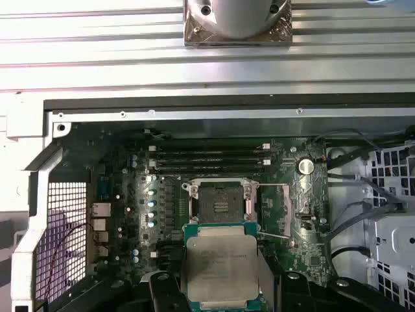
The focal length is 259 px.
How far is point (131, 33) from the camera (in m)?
0.38
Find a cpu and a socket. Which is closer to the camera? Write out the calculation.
Cpu: at (220, 263), depth ≈ 15.6 cm
Socket: at (220, 198), depth ≈ 34.0 cm
Compare the depths: 15.6 < 34.0
Closer: cpu
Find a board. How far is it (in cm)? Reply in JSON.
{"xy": [130, 163], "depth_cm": 34.7}
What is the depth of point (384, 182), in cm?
32.1
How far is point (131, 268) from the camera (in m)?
0.34
